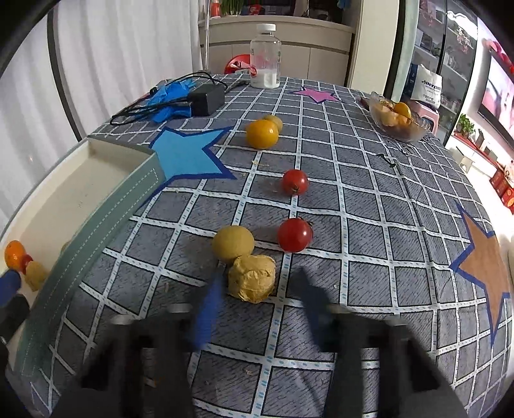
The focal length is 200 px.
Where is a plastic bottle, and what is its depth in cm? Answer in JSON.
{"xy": [265, 56], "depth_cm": 31.2}
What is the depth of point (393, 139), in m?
0.25
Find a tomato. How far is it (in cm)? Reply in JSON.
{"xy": [295, 235], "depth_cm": 12.7}
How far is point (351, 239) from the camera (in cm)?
14.1
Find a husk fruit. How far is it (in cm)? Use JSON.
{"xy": [253, 278], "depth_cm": 10.3}
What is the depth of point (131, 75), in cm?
56.7
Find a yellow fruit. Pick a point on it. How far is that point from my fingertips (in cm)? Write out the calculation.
Where the fingertips would meet: pixel (260, 274), depth ≈ 12.9 cm
Yellow fruit: pixel (233, 243), depth ≈ 11.8 cm
Ahead = object depth - fingertip depth = 11.8 - 12.9 = -1.1 cm
Right of the fingertips ≈ -1.6 cm
Down from the fingertips ≈ -2.2 cm
Total distance = sqrt(ahead^2 + right^2 + down^2) = sqrt((-1.1)^2 + (-1.6)^2 + (-2.2)^2) = 2.9 cm
